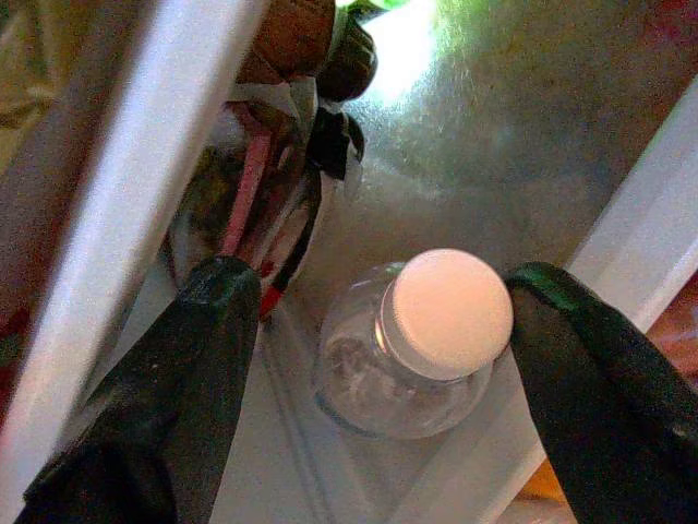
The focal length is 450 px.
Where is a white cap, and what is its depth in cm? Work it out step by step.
Location: (447, 313)
Opposite edges: (400, 361), (492, 270)
Span in the image = sqrt((492 - 400)^2 + (361 - 270)^2) = 129 px
Physical span: about 2.8 cm
Depth = focal length * physical span / span in the image = 450 * 2.8 / 129 = 9.8 cm
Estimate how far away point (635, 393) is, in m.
0.062
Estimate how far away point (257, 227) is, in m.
0.346
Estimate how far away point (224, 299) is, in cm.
8.0
